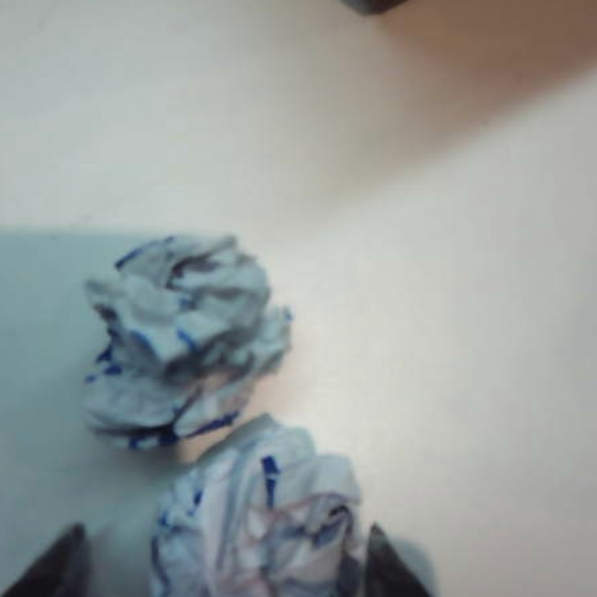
For the TCP to aim directly at the ball at (260, 541), the required in-plane correction is 5 mm to the right and 4 mm up.
